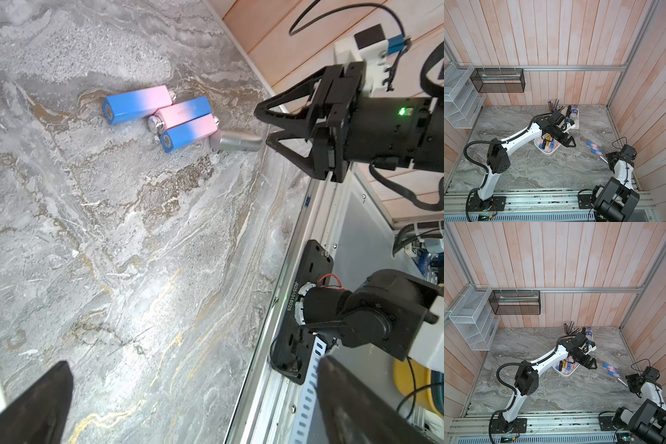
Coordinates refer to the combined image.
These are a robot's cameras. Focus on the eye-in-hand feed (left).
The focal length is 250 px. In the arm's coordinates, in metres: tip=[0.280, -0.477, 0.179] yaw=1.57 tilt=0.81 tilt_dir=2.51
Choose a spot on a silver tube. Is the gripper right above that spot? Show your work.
Silver tube: pixel (237, 139)
Going straight down, the gripper lands at: (102, 309)
Offset right in the image ≈ 0.158 m
Offset up in the image ≈ 0.193 m
Image right, in the arm's axes = (cos(yaw), sin(yaw)) = (cos(1.57), sin(1.57)) = (0.001, 1.000)
Image up, in the arm's axes = (-sin(yaw), cos(yaw)) = (-1.000, 0.001)
Move = offset right × image right + offset up × image up = 0.158 × (0.001, 1.000) + 0.193 × (-1.000, 0.001) = (-0.193, 0.158) m
Goal = tip + move = (0.280, -0.477) + (-0.193, 0.158) = (0.087, -0.319) m
Distance to move = √((-0.193)² + 0.158²) = 0.249 m
Lined up (within 0.02 m)? 0.249 ≥ 0.02, so no
